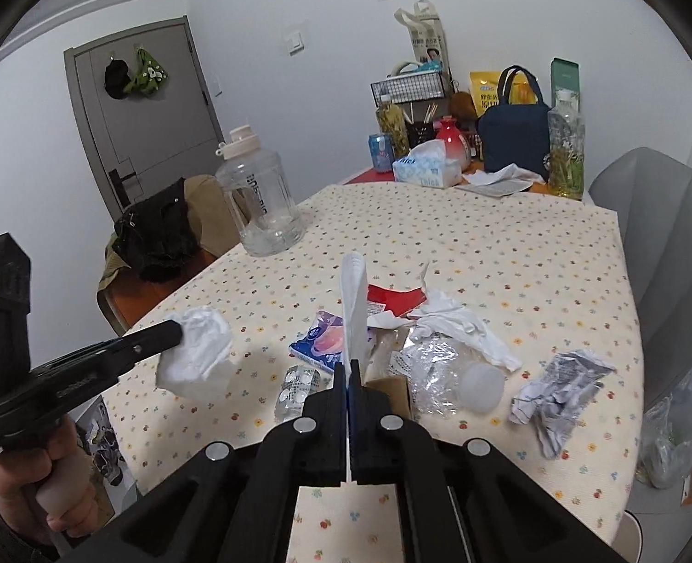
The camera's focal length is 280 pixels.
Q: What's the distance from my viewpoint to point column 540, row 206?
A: about 42.4 centimetres
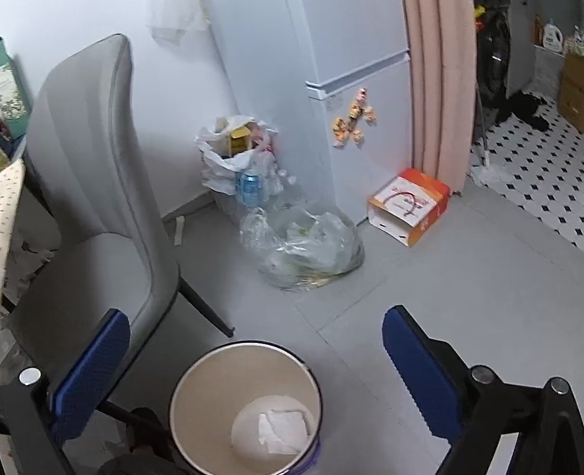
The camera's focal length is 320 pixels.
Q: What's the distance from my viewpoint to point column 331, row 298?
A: about 102.1 centimetres
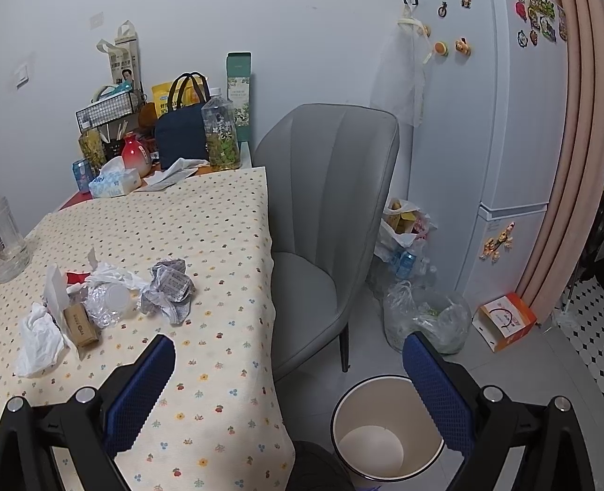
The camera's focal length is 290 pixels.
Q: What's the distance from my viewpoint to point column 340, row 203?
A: about 73.2 centimetres
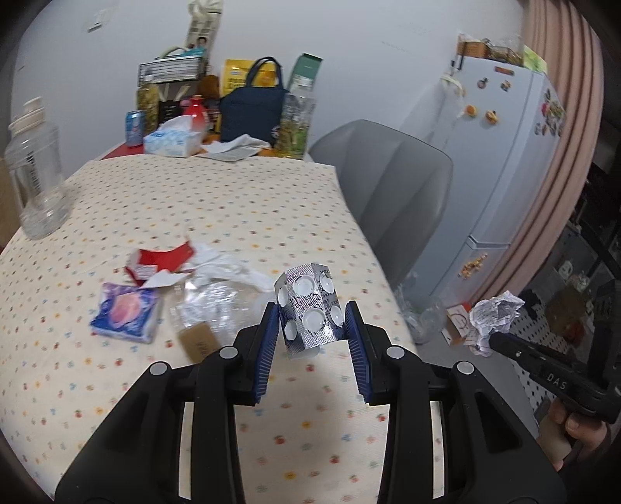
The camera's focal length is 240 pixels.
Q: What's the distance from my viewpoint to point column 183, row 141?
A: about 46.9 centimetres
